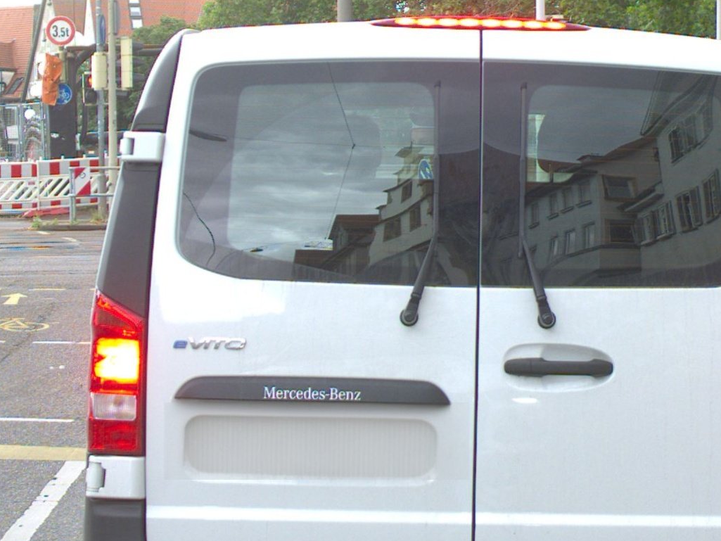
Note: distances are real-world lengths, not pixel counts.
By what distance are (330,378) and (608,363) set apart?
60 centimetres

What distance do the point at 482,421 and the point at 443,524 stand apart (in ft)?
0.77

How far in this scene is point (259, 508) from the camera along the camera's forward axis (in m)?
5.20

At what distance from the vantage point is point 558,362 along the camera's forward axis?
517cm

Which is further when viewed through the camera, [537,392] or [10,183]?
[10,183]

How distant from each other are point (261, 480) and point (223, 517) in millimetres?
114

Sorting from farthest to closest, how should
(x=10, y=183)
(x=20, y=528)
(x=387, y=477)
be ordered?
(x=10, y=183) > (x=20, y=528) > (x=387, y=477)

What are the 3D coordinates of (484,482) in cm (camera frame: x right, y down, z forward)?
(27, 45, 516)

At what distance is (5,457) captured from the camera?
42.5 ft

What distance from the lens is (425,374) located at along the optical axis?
5.17 metres

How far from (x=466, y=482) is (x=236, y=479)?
0.49 m

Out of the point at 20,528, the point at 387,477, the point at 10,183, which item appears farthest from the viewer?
the point at 10,183

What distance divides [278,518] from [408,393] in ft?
1.25

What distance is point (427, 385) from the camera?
16.9 ft

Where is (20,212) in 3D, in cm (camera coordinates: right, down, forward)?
(-539, -91, 3841)

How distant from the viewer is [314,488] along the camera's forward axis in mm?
5142

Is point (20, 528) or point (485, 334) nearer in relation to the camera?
point (485, 334)

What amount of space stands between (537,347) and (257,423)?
62cm

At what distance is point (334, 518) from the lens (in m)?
5.16

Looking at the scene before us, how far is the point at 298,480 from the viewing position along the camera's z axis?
5198mm

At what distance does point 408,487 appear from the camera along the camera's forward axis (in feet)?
16.9

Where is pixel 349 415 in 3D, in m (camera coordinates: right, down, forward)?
(-0.02, 0.31, 5.16)

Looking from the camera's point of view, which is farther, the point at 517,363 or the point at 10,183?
the point at 10,183
